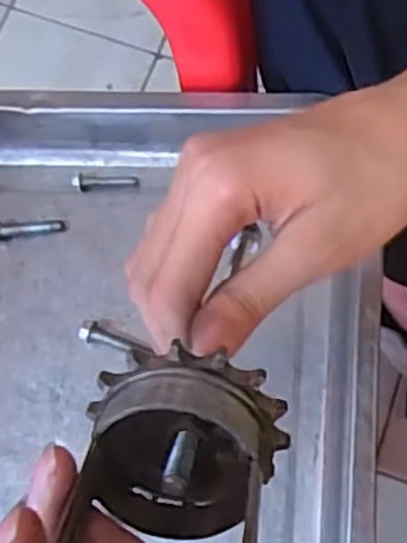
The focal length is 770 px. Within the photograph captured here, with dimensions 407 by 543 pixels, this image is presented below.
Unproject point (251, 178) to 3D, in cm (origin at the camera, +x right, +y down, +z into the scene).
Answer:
(1.6, -3.0, 24.9)

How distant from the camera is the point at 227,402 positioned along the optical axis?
0.662 feet

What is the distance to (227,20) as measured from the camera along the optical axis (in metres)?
0.429

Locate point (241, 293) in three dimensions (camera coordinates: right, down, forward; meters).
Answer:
(0.013, 0.007, 0.259)

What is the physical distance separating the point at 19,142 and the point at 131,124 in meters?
0.078

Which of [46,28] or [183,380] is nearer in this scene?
[183,380]

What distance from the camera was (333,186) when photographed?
253 millimetres

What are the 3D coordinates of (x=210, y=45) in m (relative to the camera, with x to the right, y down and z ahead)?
(0.005, -0.126, 0.438)

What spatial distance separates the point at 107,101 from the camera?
46.8cm

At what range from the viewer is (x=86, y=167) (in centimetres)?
50.1

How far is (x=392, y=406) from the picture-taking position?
33.43 inches

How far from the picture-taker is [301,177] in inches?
9.89

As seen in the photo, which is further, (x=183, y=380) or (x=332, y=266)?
(x=332, y=266)

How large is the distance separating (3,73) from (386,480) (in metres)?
0.690

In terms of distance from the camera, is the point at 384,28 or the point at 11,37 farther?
the point at 11,37

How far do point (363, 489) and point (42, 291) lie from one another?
23.0 cm

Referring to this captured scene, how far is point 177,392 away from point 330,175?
96 millimetres

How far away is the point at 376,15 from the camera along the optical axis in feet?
1.354

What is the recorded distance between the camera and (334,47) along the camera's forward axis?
40.4 centimetres

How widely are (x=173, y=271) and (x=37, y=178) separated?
0.940 feet

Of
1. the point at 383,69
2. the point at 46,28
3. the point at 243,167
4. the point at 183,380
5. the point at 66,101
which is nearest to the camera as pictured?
the point at 183,380

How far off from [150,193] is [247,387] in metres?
0.296

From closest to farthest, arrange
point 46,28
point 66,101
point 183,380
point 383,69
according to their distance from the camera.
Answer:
point 183,380, point 383,69, point 66,101, point 46,28
